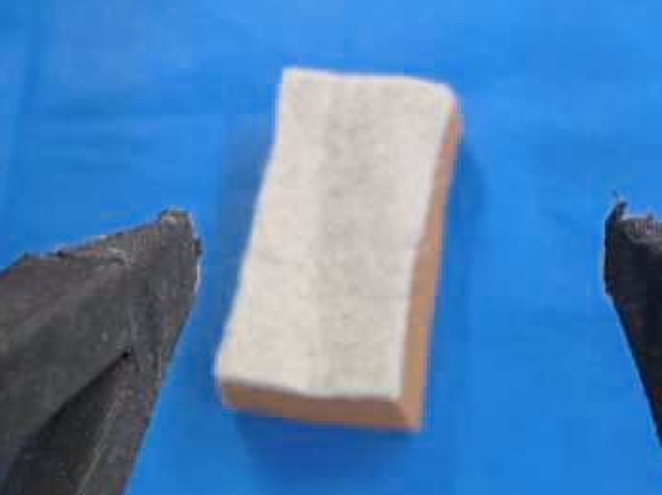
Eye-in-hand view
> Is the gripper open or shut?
Open
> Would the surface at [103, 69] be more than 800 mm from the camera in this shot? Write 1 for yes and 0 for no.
0
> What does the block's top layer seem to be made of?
Felt or a similar fuzzy fabric
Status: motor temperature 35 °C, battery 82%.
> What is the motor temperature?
The motor temperature is 35 °C.
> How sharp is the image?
The image is soft and somewhat blurry.
